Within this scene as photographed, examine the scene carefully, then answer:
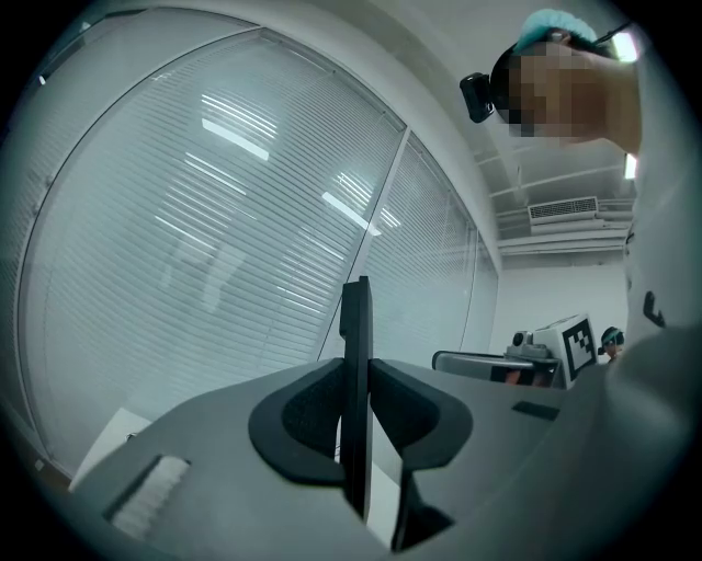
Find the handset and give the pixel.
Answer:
(355, 329)

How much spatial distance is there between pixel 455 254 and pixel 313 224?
943 mm

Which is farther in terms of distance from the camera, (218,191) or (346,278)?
(346,278)

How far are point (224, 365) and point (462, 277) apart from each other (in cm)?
131.7

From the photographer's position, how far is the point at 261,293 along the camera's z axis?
1.313 ft

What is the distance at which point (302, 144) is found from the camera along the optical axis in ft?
1.424

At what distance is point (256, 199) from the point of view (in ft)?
1.241

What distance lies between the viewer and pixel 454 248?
0.975 m

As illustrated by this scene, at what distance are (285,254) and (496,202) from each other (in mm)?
2685

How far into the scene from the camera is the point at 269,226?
1.325 feet

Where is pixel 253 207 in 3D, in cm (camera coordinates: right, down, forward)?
(-25.7, -19.0, 37.8)

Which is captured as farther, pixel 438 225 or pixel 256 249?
pixel 438 225

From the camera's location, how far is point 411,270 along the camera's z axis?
725mm

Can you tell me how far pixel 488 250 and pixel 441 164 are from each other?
105.2 centimetres

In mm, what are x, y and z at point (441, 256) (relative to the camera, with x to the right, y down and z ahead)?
(511, -131, 874)

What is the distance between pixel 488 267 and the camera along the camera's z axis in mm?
1435

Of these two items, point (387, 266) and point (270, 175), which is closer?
point (270, 175)

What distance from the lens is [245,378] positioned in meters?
0.368
